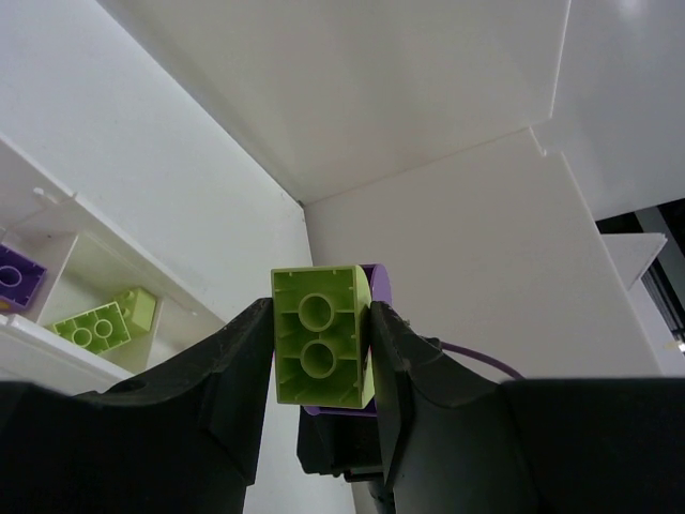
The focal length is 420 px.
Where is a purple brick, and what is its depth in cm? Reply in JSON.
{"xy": [23, 275], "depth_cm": 25.2}
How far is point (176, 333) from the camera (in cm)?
38.7
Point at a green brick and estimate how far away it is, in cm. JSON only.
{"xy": [322, 304], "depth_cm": 13.9}
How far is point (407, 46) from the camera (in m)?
0.610
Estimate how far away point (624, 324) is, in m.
0.692
